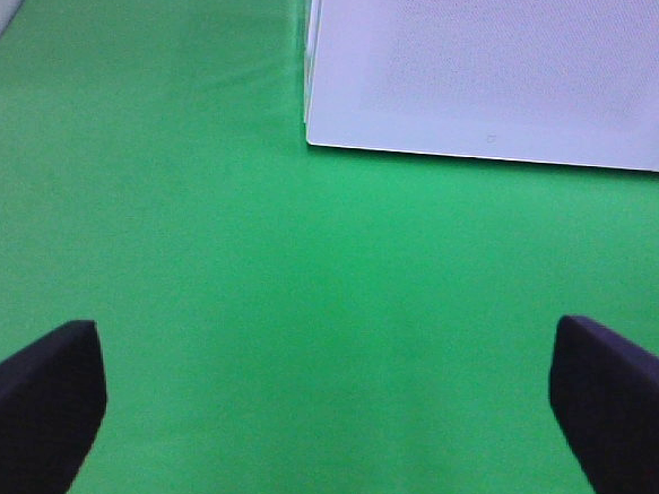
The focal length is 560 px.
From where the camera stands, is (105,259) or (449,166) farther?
(449,166)

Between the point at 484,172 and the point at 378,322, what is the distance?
21.8 cm

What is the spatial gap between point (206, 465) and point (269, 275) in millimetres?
153

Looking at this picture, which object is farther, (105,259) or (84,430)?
(105,259)

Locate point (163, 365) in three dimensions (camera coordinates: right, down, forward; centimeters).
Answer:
(-12.0, 8.6, 41.2)

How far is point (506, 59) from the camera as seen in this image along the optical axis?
1.559ft

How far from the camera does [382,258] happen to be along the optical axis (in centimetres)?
49.1

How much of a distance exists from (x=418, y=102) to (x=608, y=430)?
0.440 metres

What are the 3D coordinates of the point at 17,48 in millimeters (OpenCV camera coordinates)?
(-348, -222, 617)

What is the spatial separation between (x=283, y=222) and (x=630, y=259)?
0.321m

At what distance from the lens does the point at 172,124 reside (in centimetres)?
56.8

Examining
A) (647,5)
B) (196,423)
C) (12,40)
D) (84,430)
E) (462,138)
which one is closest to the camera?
(84,430)

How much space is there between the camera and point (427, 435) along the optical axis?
0.402 metres

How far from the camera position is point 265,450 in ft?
1.262

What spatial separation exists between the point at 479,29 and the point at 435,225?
17.5 centimetres

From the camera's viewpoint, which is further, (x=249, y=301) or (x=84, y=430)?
(x=249, y=301)

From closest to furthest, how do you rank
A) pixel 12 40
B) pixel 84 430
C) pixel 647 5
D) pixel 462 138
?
pixel 84 430
pixel 647 5
pixel 462 138
pixel 12 40

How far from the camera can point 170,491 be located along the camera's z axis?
1.194 feet

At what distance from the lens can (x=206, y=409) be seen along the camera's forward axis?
0.397 m

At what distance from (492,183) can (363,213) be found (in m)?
0.143

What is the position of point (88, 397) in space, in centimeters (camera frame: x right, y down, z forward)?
(-4.8, 3.0, 11.5)

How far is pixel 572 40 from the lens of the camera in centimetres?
46.1

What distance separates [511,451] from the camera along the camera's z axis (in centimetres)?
40.1
